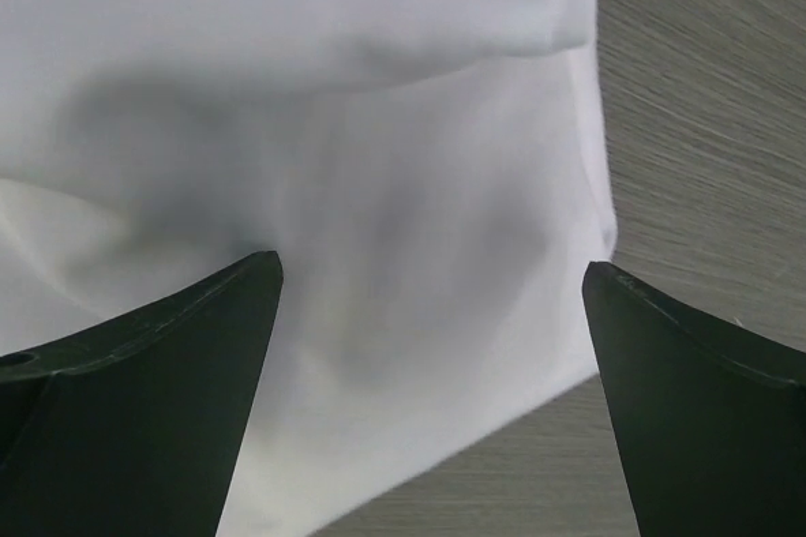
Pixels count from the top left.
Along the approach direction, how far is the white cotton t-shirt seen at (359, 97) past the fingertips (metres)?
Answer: Close to 0.048 m.
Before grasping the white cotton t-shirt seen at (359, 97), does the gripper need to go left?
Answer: yep
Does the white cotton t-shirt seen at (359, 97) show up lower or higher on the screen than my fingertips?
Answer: In the shot, the white cotton t-shirt seen at (359, 97) appears higher than the fingertips.
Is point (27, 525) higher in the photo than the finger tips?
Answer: Nope.
